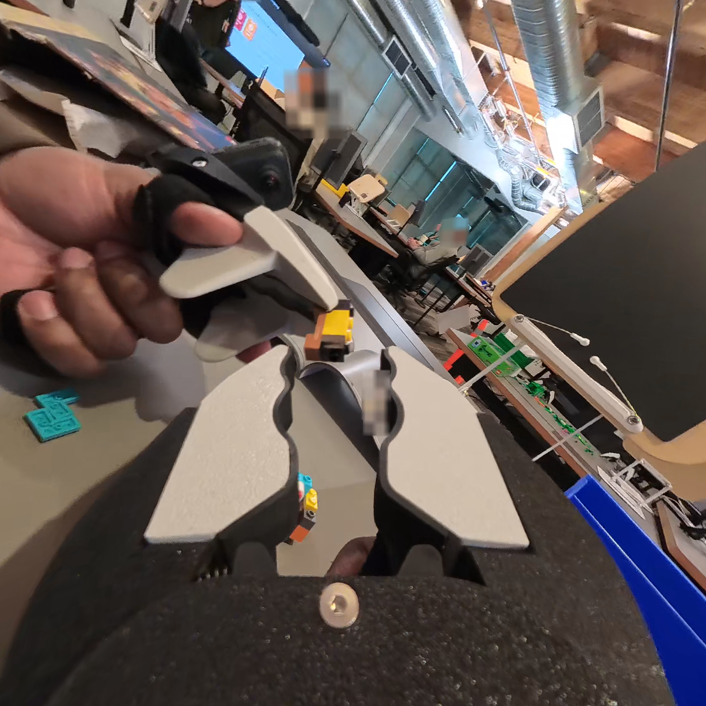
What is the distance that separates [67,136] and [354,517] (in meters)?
0.506

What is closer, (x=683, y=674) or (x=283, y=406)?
(x=283, y=406)

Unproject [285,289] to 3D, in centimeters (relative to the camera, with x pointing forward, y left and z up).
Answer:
(17.0, 3.5, 3.1)

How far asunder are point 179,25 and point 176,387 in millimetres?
4072

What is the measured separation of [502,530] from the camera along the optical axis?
65 mm

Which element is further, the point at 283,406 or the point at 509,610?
the point at 283,406

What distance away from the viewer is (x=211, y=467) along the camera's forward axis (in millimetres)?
73

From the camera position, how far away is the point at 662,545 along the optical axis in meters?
1.312

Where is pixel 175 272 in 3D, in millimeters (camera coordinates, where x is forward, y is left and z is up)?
(139, 75, 33)

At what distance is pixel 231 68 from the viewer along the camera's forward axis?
160.63 inches

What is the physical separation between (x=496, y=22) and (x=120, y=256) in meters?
5.791

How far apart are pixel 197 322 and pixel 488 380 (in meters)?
1.831

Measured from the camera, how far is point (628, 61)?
360.5 centimetres

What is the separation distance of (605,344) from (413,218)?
443.3 centimetres

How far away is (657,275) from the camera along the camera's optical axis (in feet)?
1.562

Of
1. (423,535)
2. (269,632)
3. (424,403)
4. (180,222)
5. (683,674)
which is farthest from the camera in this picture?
(683,674)

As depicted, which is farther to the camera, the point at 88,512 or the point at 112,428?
the point at 112,428

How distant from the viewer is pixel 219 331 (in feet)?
0.570

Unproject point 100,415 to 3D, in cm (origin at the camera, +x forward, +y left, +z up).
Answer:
(17.6, 13.9, -3.5)

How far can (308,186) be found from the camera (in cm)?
234.6

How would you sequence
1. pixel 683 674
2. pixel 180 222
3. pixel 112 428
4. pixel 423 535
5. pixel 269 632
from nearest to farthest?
pixel 269 632 → pixel 423 535 → pixel 180 222 → pixel 112 428 → pixel 683 674

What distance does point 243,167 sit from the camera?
0.227 meters

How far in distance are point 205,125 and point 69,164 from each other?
462mm
